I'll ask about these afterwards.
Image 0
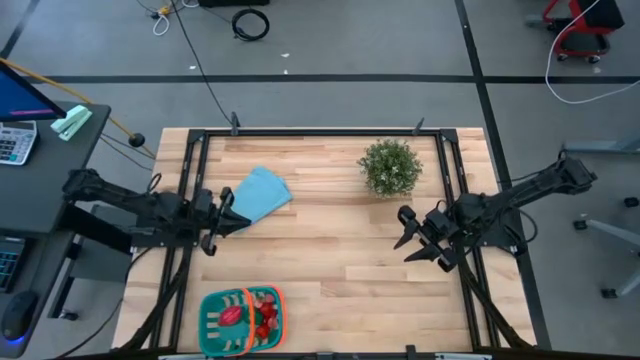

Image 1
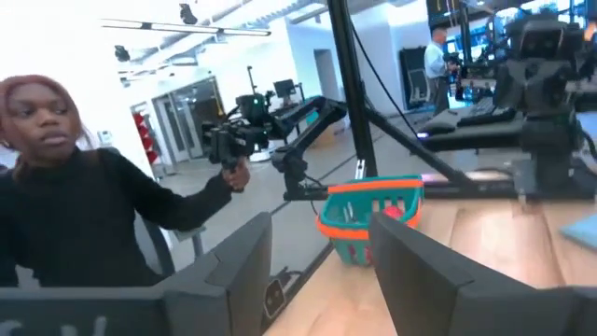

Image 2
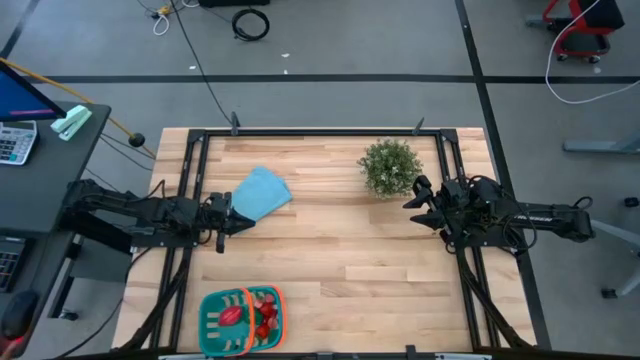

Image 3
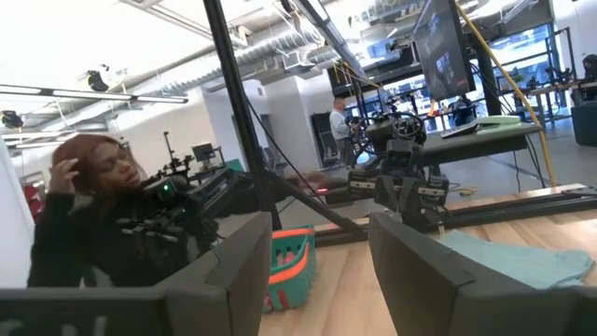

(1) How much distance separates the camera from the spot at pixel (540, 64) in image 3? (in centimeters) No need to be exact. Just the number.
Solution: 433
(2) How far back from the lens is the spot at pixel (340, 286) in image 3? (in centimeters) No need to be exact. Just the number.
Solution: 57
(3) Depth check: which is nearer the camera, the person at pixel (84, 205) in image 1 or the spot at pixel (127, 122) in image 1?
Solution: person at pixel (84, 205) in image 1
